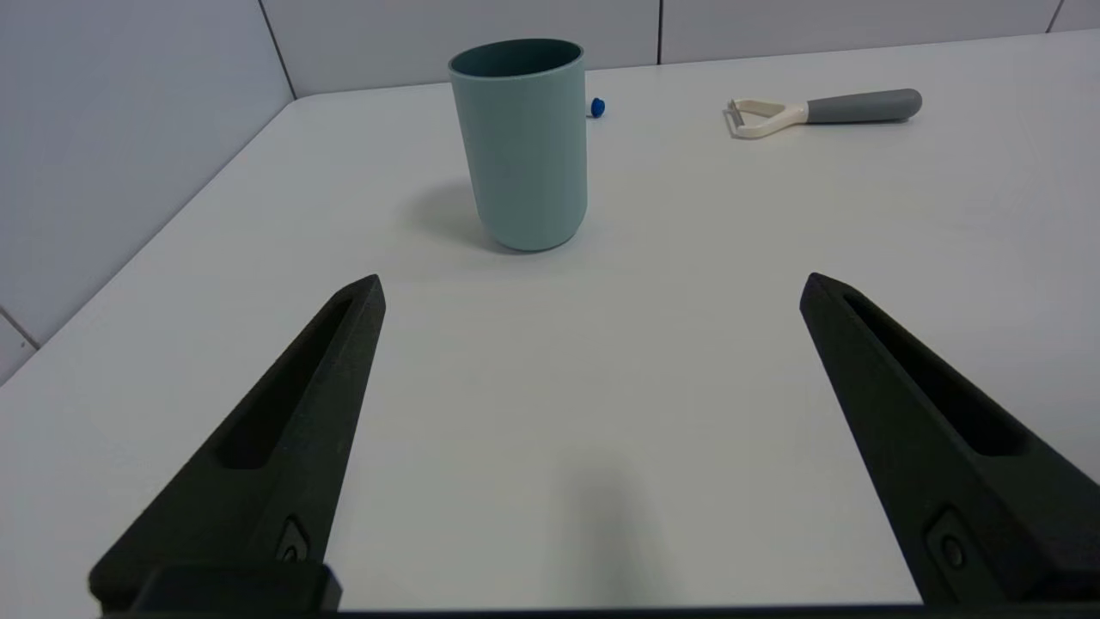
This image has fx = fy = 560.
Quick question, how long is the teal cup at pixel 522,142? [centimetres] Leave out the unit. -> 12.2
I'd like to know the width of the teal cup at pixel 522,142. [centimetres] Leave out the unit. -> 6.7
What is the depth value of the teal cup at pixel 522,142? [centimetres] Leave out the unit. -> 28.5
